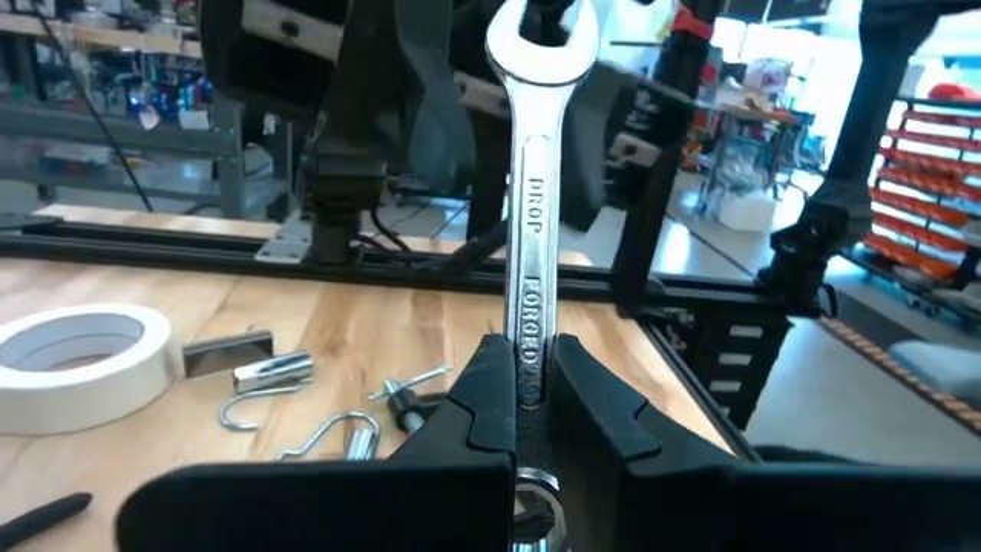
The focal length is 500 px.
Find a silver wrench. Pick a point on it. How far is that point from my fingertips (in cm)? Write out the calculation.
Where the fingertips would meet: pixel (540, 367), depth ≈ 11.0 cm
Silver wrench: pixel (529, 230), depth ≈ 10.8 cm
Ahead = object depth − fingertip depth = 10.8 − 11.0 = -0.2 cm
Right of the fingertips ≈ -0.3 cm
Down from the fingertips ≈ -3.0 cm
Total distance = √(ahead² + right² + down²) = √((-0.2)² + (-0.3)² + (-3.0)²) = 3.0 cm
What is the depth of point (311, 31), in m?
0.168
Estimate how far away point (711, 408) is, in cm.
44.4
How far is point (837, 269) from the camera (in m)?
3.579
